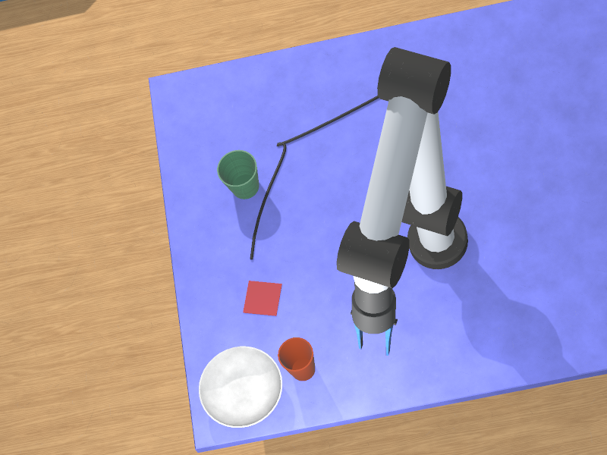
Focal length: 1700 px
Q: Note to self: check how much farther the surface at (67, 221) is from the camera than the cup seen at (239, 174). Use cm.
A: Around 82 cm
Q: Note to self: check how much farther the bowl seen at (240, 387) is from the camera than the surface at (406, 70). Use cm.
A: Around 54 cm
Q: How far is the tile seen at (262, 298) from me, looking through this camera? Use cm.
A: Around 352 cm
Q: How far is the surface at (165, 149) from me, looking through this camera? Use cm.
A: Around 370 cm
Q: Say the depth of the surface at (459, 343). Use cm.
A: Around 342 cm
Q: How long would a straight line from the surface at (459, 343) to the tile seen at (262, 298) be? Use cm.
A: Around 42 cm
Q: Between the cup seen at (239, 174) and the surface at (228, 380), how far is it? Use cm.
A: Around 46 cm
